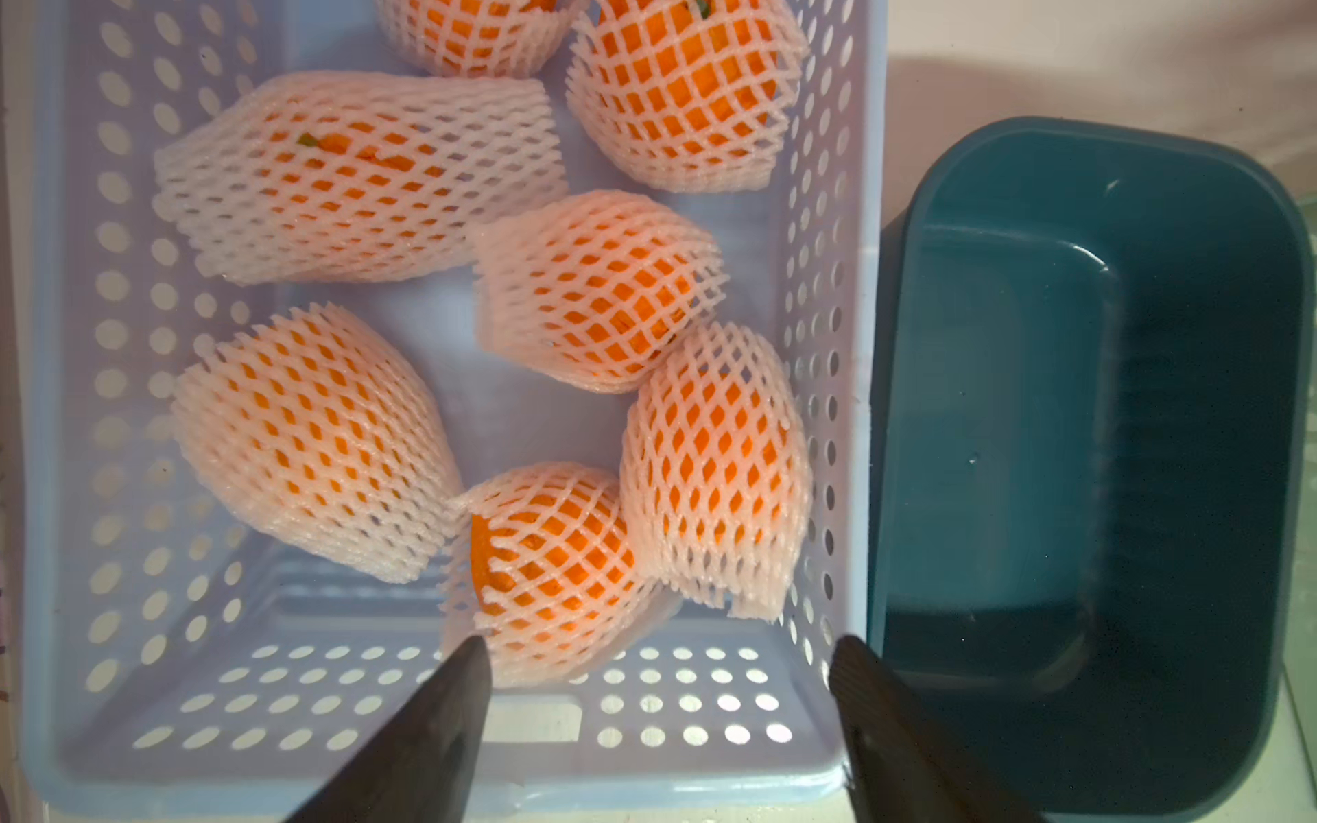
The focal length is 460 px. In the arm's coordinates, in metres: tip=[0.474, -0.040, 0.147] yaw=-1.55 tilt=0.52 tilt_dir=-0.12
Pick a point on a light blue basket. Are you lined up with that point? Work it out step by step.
Light blue basket: at (221, 661)
Where the gripper would land: (646, 565)
Error right in the picture ~ -0.167 m
Error up in the picture ~ -0.042 m
Picture right, in the arm's axes = (cos(yaw), sin(yaw)) = (cos(-1.55), sin(-1.55)) = (0.021, -1.000)
Picture up, in the arm's axes = (-sin(yaw), cos(yaw)) = (1.000, 0.021)
Move = error right * picture right + error up * picture up = -0.167 * (0.021, -1.000) + (-0.042) * (1.000, 0.021) = (-0.046, 0.166) m
Goal = tip + move = (0.474, -0.040) + (-0.046, 0.166) = (0.428, 0.126) m
Length of the move = sqrt((-0.046)**2 + 0.166**2) = 0.172 m
Lined up (within 0.02 m)? 0.172 >= 0.02, so no
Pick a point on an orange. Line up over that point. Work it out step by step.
Orange: at (702, 84)
Where the gripper would land: (646, 565)
Error right in the picture ~ 0.018 m
Error up in the picture ~ 0.154 m
Picture right, in the arm's axes = (cos(yaw), sin(yaw)) = (cos(-1.55), sin(-1.55)) = (0.021, -1.000)
Picture up, in the arm's axes = (-sin(yaw), cos(yaw)) = (1.000, 0.021)
Move = error right * picture right + error up * picture up = 0.018 * (0.021, -1.000) + 0.154 * (1.000, 0.021) = (0.154, -0.015) m
Goal = tip + move = (0.474, -0.040) + (0.154, -0.015) = (0.628, -0.055) m
Length of the move = sqrt(0.154**2 + (-0.015)**2) = 0.155 m
Lined up to begin with (within 0.02 m)? 0.155 >= 0.02, so no
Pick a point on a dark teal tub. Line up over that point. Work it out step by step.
Dark teal tub: at (1099, 264)
Where the gripper would land: (646, 565)
Error right in the picture ~ 0.231 m
Error up in the picture ~ 0.121 m
Picture right, in the arm's axes = (cos(yaw), sin(yaw)) = (cos(-1.55), sin(-1.55)) = (0.021, -1.000)
Picture up, in the arm's axes = (-sin(yaw), cos(yaw)) = (1.000, 0.021)
Move = error right * picture right + error up * picture up = 0.231 * (0.021, -1.000) + 0.121 * (1.000, 0.021) = (0.126, -0.228) m
Goal = tip + move = (0.474, -0.040) + (0.126, -0.228) = (0.600, -0.268) m
Length of the move = sqrt(0.126**2 + (-0.228)**2) = 0.260 m
Lined up to begin with (within 0.02 m)? 0.260 >= 0.02, so no
